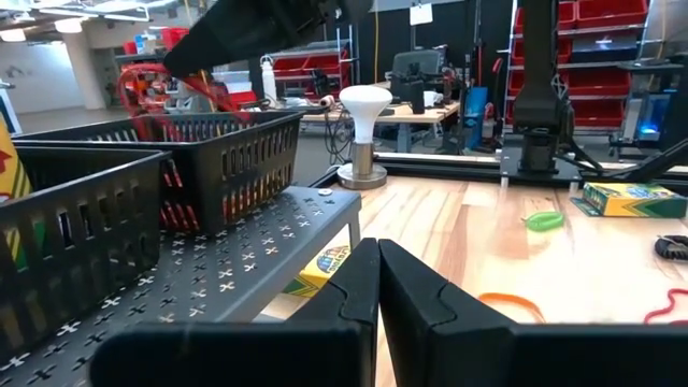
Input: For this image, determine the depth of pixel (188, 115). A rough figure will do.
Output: Around 0.28 meters
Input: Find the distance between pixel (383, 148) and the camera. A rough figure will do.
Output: Around 2.90 meters
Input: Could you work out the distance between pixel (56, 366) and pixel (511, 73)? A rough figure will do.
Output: Around 4.01 meters
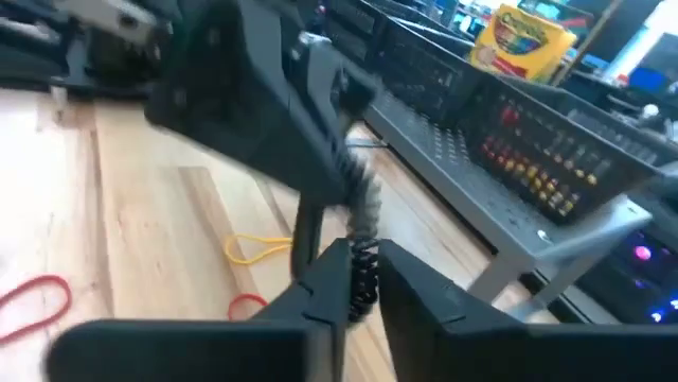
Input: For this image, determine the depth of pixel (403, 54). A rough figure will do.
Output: Around 0.29 meters
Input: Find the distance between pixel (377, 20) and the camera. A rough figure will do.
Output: Around 0.31 meters
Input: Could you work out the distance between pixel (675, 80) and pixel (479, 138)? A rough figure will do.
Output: Around 3.03 meters
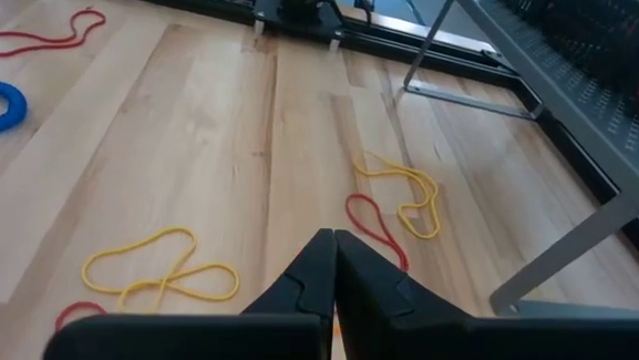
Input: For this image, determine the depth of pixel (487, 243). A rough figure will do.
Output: Around 0.32 meters
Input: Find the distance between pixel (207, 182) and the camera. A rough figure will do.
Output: Around 0.28 meters
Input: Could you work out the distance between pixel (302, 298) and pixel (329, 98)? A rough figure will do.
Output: Around 0.38 meters
